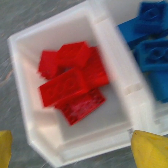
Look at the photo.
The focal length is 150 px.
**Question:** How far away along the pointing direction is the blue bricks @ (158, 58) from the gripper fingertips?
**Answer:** 9.2 centimeters more.

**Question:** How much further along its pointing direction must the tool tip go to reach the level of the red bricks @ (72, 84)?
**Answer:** Roughly 9.5 centimeters ahead of the tips.

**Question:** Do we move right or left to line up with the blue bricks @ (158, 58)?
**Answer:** Easy: right.

